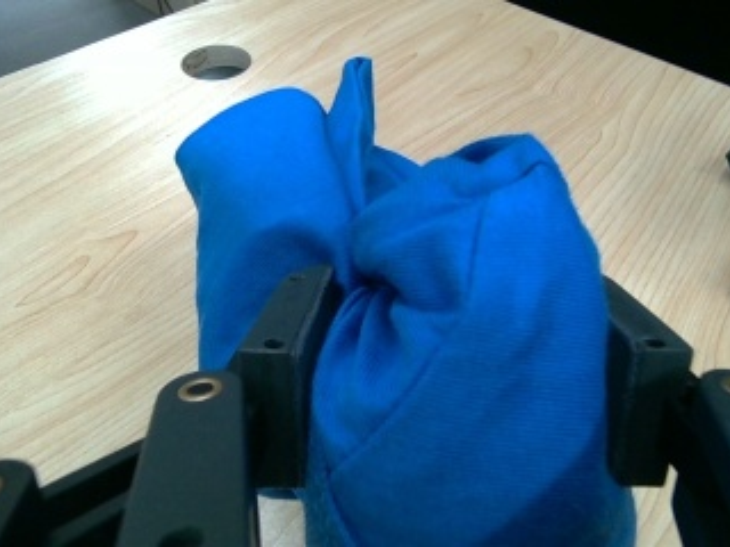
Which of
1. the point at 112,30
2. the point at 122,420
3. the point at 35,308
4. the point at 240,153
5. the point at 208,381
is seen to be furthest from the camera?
the point at 112,30

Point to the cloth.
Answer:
(455,343)

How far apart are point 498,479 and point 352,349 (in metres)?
0.030

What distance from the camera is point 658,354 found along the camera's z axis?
6.9cm

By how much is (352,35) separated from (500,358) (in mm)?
390

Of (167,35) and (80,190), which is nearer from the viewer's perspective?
(80,190)

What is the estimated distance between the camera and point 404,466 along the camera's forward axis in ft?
0.224

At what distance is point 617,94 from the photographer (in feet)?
1.170

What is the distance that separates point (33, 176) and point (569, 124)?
0.332 metres

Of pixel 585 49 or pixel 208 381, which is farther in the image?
pixel 585 49

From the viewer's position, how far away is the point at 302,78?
1.162 feet

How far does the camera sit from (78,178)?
0.934 ft

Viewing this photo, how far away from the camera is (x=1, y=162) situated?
0.956ft

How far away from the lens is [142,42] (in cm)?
37.9

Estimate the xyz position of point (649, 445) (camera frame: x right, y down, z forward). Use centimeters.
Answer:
(4.3, 2.6, 7.2)

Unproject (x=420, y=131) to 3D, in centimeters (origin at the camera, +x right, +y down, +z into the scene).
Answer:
(3.7, -9.3, 32.0)

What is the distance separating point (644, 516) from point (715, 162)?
244mm

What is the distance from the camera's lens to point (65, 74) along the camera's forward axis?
350 millimetres
